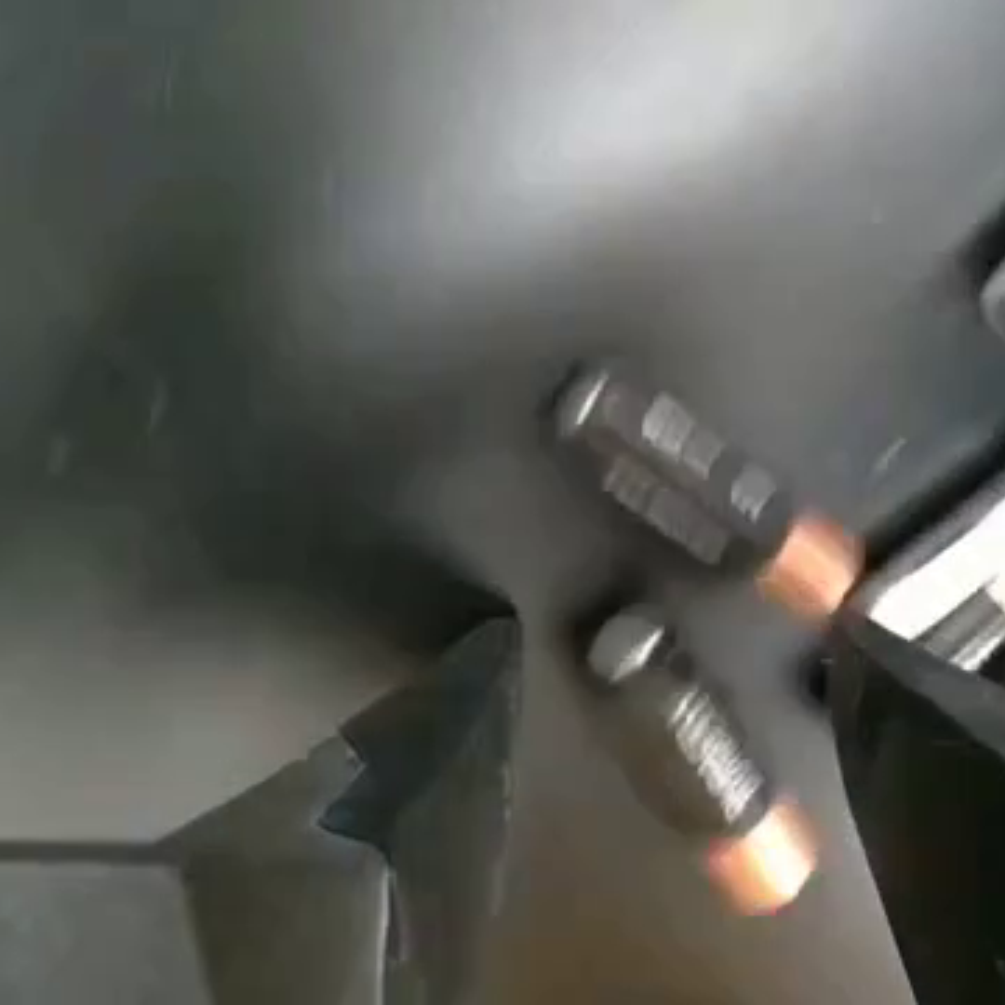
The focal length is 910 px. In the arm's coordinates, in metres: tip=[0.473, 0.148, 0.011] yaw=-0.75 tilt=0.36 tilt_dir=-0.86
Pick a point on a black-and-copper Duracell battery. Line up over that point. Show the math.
Black-and-copper Duracell battery: pixel (702, 783)
Spot straight below the gripper: (663, 650)
Gap right in the image ~ 0.004 m
Gap up in the image ~ -0.019 m
Image right, in the arm's axes = (cos(yaw), sin(yaw)) = (cos(-0.75), sin(-0.75)) = (0.732, -0.682)
Image up, in the arm's axes = (-sin(yaw), cos(yaw)) = (0.682, 0.732)
Move = gap right * image right + gap up * image up = 0.004 * (0.732, -0.682) + (-0.019) * (0.682, 0.732) = (-0.010, -0.017) m
New position = tip + move = (0.473, 0.148) + (-0.010, -0.017) = (0.463, 0.131) m
Length of the move = sqrt((-0.010)**2 + (-0.017)**2) = 0.01972 m
Already lined up (within 0.02 m)? 0.01972 < 0.02, so yes
